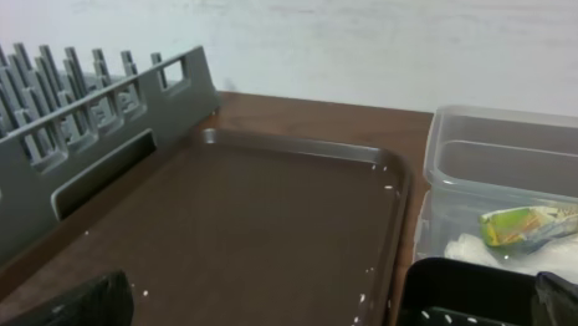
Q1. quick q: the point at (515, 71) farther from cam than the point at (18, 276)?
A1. Yep.

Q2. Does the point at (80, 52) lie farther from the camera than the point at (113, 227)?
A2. Yep.

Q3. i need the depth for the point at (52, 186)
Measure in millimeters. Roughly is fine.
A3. 396 millimetres.

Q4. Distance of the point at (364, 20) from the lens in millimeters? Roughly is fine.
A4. 560 millimetres.

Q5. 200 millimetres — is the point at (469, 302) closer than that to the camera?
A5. Nope.

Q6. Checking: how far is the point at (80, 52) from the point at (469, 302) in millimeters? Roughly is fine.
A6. 788 millimetres.

